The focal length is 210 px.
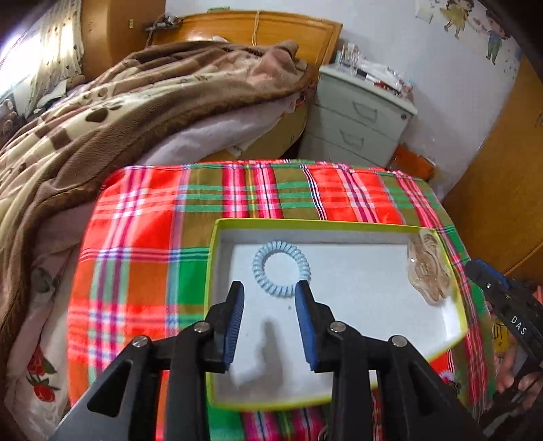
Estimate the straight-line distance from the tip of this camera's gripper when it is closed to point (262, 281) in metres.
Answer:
0.05

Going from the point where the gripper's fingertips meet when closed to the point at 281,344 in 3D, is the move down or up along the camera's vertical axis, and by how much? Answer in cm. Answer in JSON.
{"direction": "down", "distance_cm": 5.7}

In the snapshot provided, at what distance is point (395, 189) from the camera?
300mm

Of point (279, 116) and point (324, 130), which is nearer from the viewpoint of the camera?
point (279, 116)

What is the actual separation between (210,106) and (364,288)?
44.1 cm

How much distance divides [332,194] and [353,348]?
0.22 meters

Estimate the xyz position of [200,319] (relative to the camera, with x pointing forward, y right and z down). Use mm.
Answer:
(158, -57, 73)

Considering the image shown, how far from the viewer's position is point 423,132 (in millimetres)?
776

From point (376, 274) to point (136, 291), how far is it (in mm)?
244

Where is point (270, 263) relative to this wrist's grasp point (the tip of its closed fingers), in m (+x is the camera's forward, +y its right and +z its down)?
(0.065, 0.002, -0.006)

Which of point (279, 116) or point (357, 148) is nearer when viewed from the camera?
point (279, 116)

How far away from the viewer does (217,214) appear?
22.0cm

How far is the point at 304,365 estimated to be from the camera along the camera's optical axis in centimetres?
14.6

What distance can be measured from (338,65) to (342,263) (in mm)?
805

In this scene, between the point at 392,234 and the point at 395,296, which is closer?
the point at 395,296

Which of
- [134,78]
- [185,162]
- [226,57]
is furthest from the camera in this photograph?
[226,57]

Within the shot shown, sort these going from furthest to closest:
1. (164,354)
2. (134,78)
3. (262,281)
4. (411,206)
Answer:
(134,78) → (411,206) → (262,281) → (164,354)

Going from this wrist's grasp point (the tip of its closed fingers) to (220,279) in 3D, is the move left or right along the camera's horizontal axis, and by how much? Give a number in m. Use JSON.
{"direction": "left", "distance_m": 0.042}

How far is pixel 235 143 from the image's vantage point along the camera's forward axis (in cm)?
47.8

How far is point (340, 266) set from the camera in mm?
204

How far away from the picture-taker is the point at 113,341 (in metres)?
0.13

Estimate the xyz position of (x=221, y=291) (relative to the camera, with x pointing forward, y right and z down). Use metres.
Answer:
(0.171, -0.040, 0.050)

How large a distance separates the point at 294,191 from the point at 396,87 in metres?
0.84

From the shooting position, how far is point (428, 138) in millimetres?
792

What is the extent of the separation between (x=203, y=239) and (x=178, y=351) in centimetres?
14.6

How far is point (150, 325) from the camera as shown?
0.14 m

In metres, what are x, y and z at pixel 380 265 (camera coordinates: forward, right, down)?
(0.212, 0.127, 0.036)
